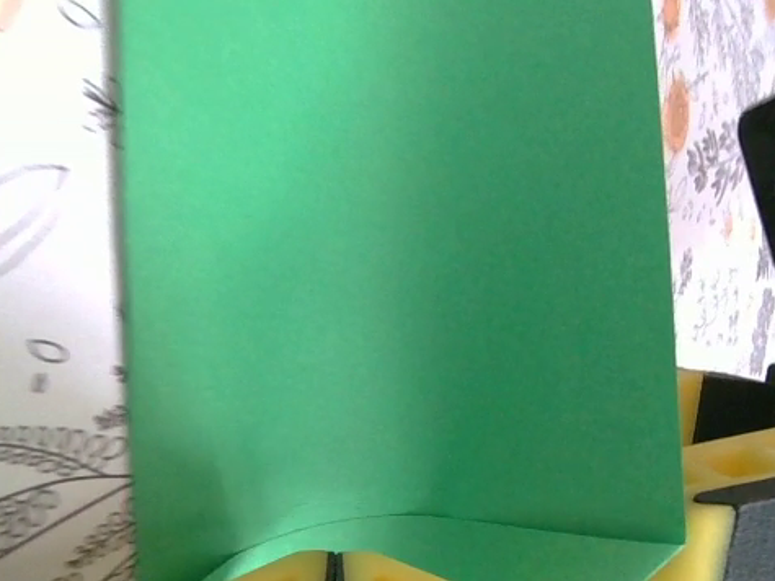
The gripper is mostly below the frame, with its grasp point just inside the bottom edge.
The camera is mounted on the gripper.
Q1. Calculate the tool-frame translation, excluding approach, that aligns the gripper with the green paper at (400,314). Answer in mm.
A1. right: 11 / up: 28

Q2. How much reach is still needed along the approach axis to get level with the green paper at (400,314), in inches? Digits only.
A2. 1.3

